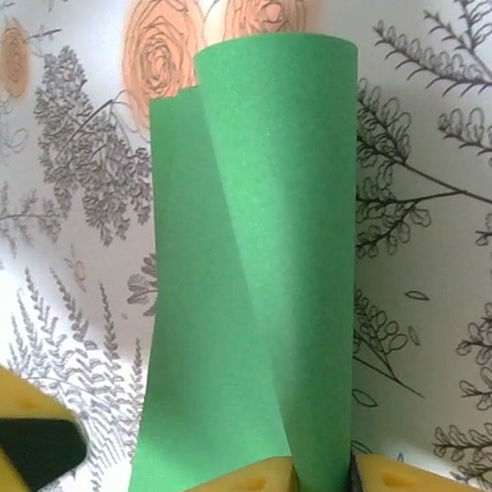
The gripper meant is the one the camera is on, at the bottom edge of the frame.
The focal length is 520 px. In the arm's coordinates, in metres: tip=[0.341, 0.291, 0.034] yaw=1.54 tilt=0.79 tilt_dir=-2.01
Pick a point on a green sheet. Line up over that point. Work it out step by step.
Green sheet: at (253, 146)
Spot straight below the gripper: (389, 439)
Gap right in the image ≈ -0.002 m
Gap up in the image ≈ 0.057 m
Image right, in the arm's axes = (cos(yaw), sin(yaw)) = (cos(1.54), sin(1.54)) = (0.031, 1.000)
Image up, in the arm's axes = (-sin(yaw), cos(yaw)) = (-1.000, 0.031)
Move = gap right * image right + gap up * image up = -0.002 * (0.031, 1.000) + 0.057 * (-1.000, 0.031) = (-0.057, 0.000) m
Target = tip + move = (0.341, 0.291) + (-0.057, 0.000) = (0.284, 0.291) m
Distance to move = sqrt((-0.057)^2 + 0.000^2) = 0.057 m
Already lined up (within 0.02 m)? 0.057 >= 0.02, so no
